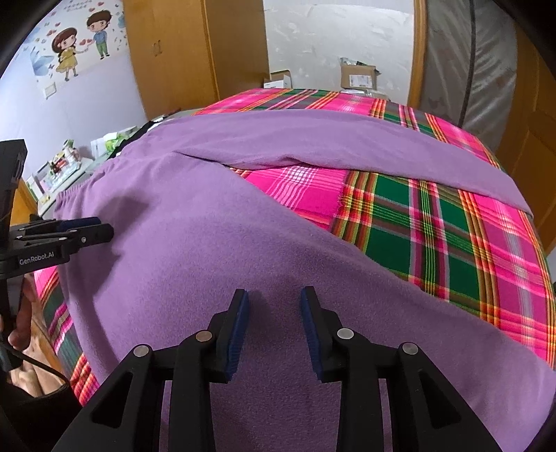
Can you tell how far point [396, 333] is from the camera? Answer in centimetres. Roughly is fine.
approximately 10 cm
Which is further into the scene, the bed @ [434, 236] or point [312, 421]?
the bed @ [434, 236]
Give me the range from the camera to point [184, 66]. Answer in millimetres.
approximately 823 mm
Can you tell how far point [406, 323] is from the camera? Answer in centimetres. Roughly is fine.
approximately 10 cm
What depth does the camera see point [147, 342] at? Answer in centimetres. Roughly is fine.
approximately 11 cm
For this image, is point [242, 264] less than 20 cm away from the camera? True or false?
true
